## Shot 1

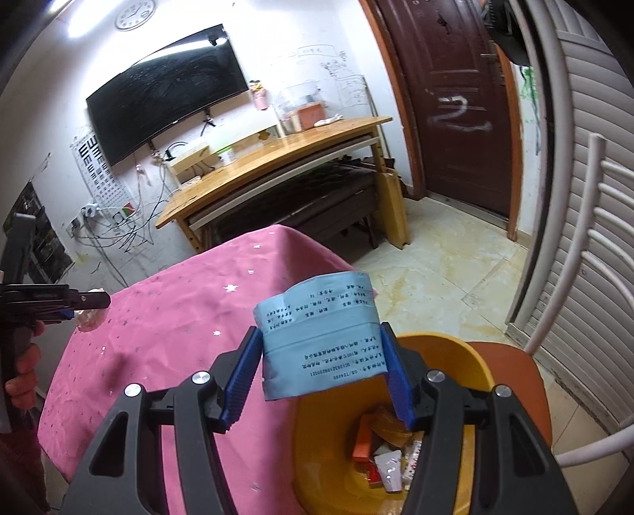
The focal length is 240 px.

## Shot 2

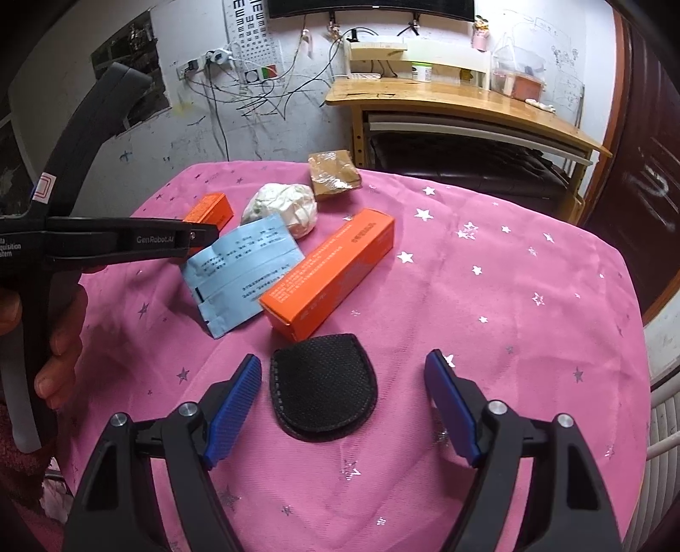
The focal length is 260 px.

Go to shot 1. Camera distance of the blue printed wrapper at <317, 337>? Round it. about 10 cm
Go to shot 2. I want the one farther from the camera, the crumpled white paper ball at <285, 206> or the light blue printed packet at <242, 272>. the crumpled white paper ball
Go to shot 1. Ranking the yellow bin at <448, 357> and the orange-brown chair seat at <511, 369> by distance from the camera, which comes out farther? the orange-brown chair seat
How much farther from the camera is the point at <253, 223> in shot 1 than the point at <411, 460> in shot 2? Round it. 99 cm
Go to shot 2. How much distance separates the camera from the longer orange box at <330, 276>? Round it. about 13 cm
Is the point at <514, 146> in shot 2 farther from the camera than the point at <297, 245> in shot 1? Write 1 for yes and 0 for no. 1
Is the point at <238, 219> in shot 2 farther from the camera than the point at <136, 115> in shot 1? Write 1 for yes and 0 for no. 0
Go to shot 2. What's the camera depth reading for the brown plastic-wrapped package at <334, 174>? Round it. about 20 cm
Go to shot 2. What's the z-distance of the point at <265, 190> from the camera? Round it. about 17 cm
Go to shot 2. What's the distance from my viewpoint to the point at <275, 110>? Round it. about 111 cm
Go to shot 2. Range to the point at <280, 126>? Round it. about 118 cm
